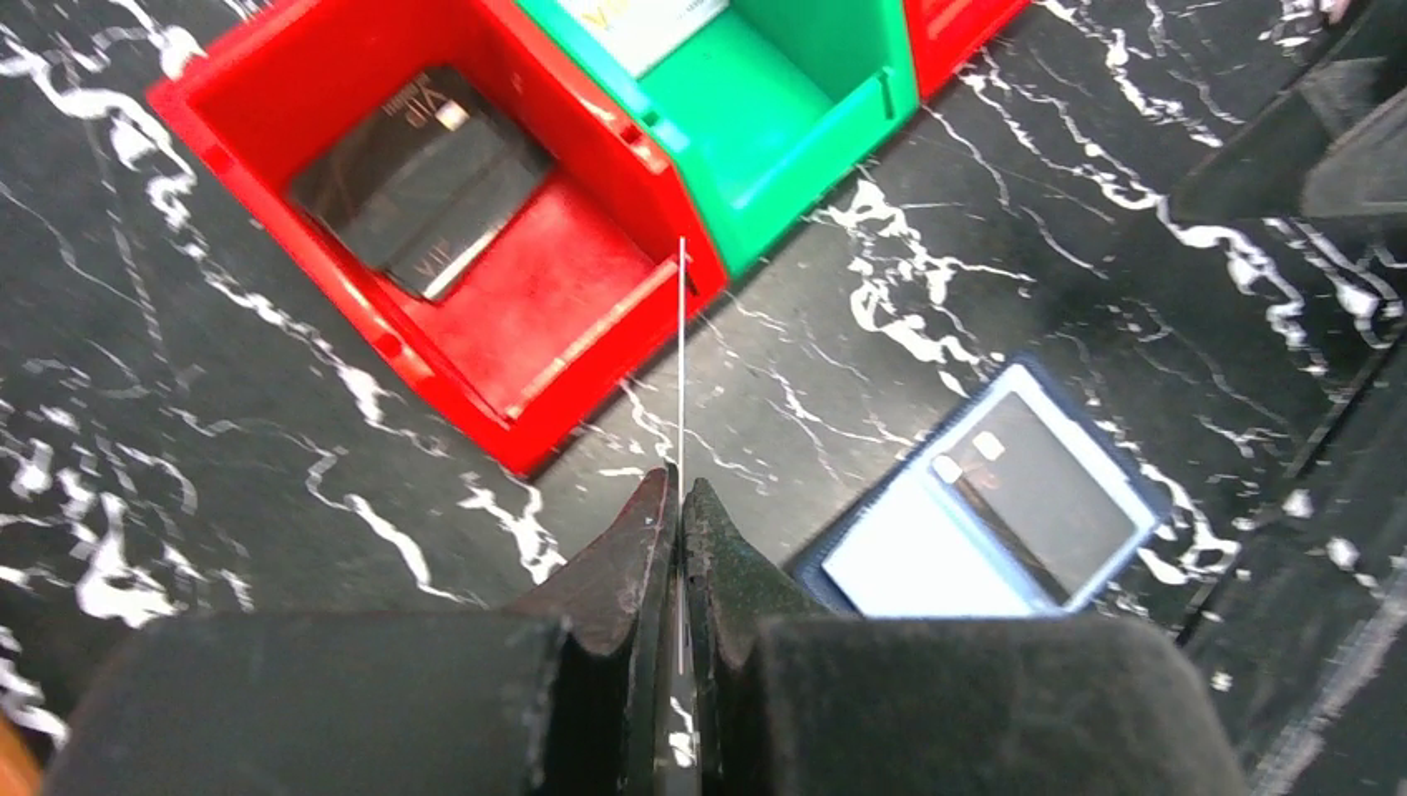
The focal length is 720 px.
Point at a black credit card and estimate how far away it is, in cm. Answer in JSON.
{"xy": [427, 178], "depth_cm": 31.5}
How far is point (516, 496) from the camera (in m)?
0.31
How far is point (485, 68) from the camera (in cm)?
30.7
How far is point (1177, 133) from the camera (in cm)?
36.8
